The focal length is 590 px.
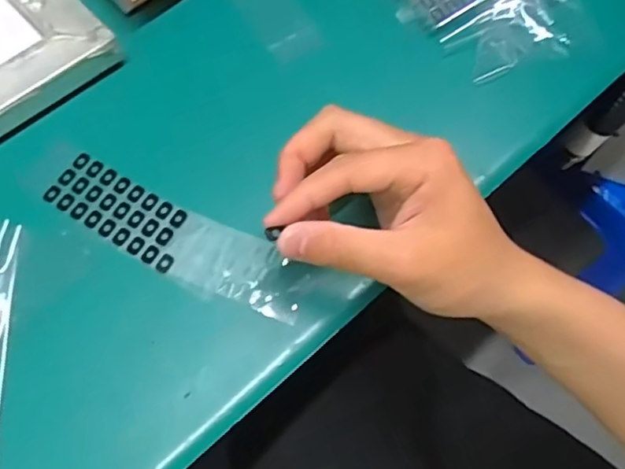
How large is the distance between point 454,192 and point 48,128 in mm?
256

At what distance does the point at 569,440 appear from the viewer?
19.19 inches

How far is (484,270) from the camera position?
285 millimetres

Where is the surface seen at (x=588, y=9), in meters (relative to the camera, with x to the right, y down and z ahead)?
(0.193, -0.158, 0.414)

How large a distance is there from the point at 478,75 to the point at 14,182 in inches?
11.89

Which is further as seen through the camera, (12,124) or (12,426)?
(12,124)

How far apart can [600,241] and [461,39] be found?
482 mm

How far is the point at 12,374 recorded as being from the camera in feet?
1.016

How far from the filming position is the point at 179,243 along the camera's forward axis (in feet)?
1.127

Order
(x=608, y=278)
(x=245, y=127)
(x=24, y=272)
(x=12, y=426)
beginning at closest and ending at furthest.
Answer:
(x=12, y=426), (x=24, y=272), (x=245, y=127), (x=608, y=278)

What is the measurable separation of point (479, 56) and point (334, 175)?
187 mm

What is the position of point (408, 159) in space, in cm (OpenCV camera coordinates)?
(4.4, -3.4, 27.1)

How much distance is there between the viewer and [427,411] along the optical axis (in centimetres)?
43.8

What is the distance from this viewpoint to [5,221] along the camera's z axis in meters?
0.345

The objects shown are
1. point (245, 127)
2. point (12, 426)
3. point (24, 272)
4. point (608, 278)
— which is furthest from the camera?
point (608, 278)

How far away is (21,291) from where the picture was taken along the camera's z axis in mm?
330

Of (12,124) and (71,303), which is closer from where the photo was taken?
(71,303)

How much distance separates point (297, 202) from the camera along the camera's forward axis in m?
0.277

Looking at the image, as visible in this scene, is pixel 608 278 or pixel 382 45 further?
pixel 608 278

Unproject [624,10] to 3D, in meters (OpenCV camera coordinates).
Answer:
(0.219, -0.157, 0.414)

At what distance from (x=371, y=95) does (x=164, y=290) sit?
18.4 centimetres

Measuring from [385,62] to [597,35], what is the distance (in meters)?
0.153

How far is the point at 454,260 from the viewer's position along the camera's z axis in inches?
11.00
